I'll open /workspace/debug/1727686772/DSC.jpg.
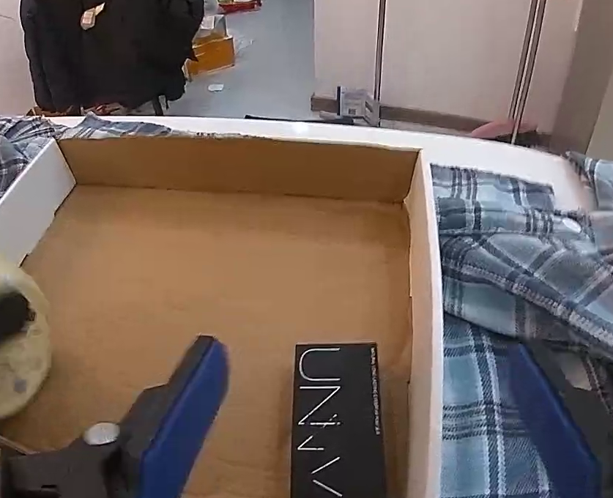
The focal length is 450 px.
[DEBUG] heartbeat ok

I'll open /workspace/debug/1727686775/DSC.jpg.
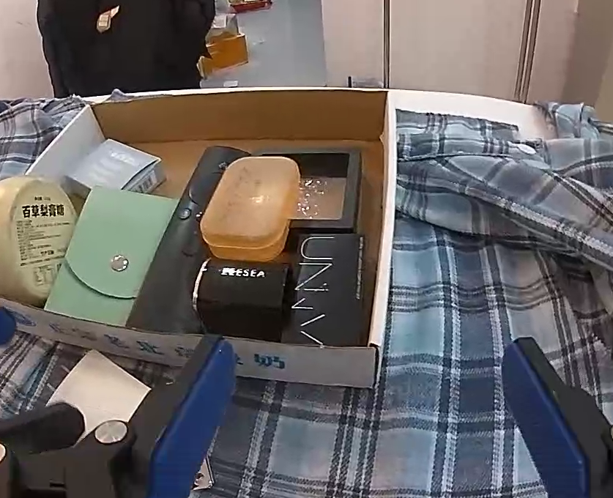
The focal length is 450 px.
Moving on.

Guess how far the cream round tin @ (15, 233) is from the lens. Roughly 197 mm.
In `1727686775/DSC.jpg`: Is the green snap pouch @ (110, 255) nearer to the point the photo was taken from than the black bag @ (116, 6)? yes
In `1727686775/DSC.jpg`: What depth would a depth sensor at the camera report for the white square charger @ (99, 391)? The white square charger @ (99, 391) sits about 175 mm away.
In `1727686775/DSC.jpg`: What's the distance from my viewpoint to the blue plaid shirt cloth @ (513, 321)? Depth: 200 mm.
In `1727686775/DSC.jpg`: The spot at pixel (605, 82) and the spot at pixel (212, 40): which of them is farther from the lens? The spot at pixel (212, 40).
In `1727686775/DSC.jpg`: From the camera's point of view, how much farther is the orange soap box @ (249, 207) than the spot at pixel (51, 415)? About 93 mm further away.
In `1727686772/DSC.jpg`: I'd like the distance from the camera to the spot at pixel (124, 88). 1349 mm from the camera.
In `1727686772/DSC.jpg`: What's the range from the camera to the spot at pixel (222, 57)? Close to 2105 mm.
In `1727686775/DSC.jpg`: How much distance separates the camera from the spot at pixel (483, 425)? The depth is 169 mm.
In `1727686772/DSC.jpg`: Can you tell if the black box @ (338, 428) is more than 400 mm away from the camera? no
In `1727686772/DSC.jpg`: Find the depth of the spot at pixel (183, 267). Approximately 237 mm.
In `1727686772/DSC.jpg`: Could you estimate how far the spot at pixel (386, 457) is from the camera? 161 mm.
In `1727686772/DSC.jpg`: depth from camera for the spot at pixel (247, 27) 2579 mm.
